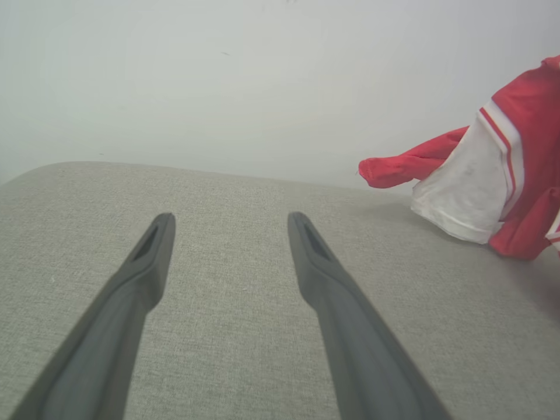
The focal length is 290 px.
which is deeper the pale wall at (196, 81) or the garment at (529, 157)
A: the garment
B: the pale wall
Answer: B: the pale wall
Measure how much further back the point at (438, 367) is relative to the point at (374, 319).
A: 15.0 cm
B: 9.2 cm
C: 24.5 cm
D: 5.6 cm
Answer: A: 15.0 cm
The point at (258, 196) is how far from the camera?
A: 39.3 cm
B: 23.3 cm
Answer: A: 39.3 cm
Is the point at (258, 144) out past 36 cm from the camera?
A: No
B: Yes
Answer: B: Yes
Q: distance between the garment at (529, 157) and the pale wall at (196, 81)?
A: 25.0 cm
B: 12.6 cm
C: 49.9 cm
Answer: C: 49.9 cm
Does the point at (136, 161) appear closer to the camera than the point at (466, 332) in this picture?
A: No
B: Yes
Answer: A: No
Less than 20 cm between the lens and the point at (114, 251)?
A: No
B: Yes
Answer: A: No
